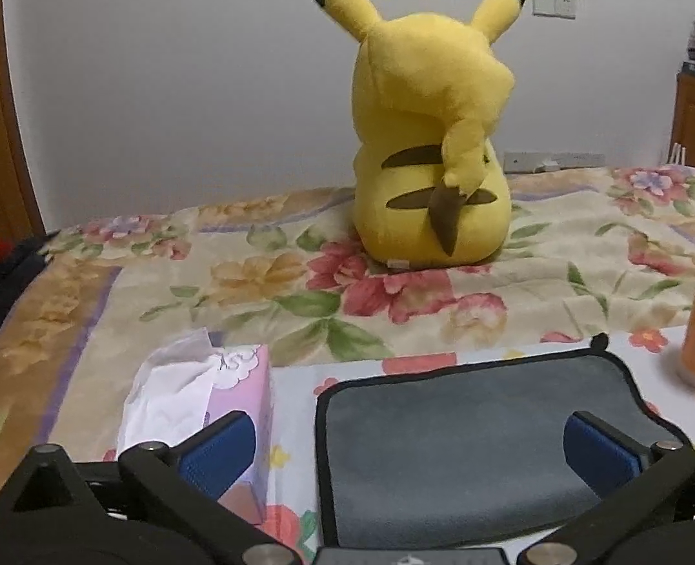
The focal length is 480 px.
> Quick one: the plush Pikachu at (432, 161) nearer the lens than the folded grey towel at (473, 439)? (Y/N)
N
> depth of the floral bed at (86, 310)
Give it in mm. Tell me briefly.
The floral bed at (86, 310) sits 607mm from the camera.
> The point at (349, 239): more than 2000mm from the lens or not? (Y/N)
N
